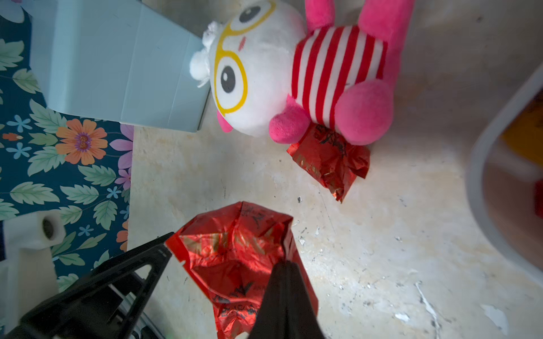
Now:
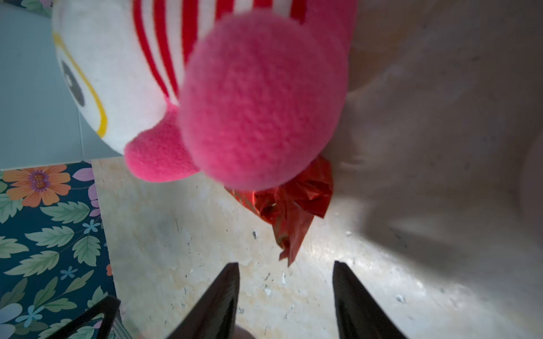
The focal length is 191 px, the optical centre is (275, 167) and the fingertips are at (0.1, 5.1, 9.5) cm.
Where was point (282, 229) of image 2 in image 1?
[336, 186]
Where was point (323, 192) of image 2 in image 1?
[366, 165]
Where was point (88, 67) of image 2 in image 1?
[253, 75]
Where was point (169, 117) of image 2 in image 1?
[293, 109]
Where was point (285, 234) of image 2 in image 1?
[338, 188]
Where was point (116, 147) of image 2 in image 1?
[236, 120]
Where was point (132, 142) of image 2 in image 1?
[276, 117]
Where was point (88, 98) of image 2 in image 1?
[237, 89]
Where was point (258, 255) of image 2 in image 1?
[299, 215]
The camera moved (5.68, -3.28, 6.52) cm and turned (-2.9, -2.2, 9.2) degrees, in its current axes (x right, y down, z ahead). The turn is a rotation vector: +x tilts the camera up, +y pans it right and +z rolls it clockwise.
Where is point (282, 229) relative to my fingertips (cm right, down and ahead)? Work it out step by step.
In image 1: (336, 186)
Lens distortion: small
Corrected for the turn = (336, 186) rotated by (2.9, 2.2, -9.2) degrees = (346, 166)
Disparity in x = 346 − 282 = 64 px
Pixels from centre = 346 − 275 = 71 px
Depth = (focal length × move right − pixels from centre × move ahead) ÷ disparity = (191 × 5.68 − 71 × 6.52) ÷ 64 = (1084.88 − 462.92) ÷ 64 = 621.96 ÷ 64 = 9.7 cm
Right of the camera ≈ 0.4 cm
Down from the camera ≈ 2.9 cm
Offset = (right, down, depth) − fingertips = (0.4, 2.9, 9.7) − (0.1, 5.1, 9.5) = (0.3, -2.2, 0.2) cm
If I closed now, would that point be between the fingertips? no
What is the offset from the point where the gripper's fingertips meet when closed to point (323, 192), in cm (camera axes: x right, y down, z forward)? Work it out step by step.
In image 1: (366, 165)
Lens distortion: small
Corrected for the turn = (366, 165) rotated by (2.9, 2.2, -9.2) degrees = (373, 140)
Disparity in y = 140 − 192 = -52 px
Pixels from centre = 140 − 167 = -27 px
Depth = (focal length × move down − pixels from centre × move ahead) ÷ disparity = (191 × (-3.28) − (-27) × 6.52) ÷ (-52) = (-626.48 − (-176.04)) ÷ (-52) = -450.44 ÷ (-52) = 8.7 cm
Right of the camera = (x − centre x) × depth ÷ focal length = (323 − 275) × 8.7 ÷ 191 = 2.2 cm
Down from the camera = (y − centre y) × depth ÷ focal length = (192 − 167) × 8.7 ÷ 191 = 1.1 cm
Offset = (right, down, depth) − fingertips = (2.2, 1.1, 8.7) − (0.1, 5.1, 9.5) = (2.1, -4.0, -0.8) cm
If I closed now, would that point be between the fingertips? no
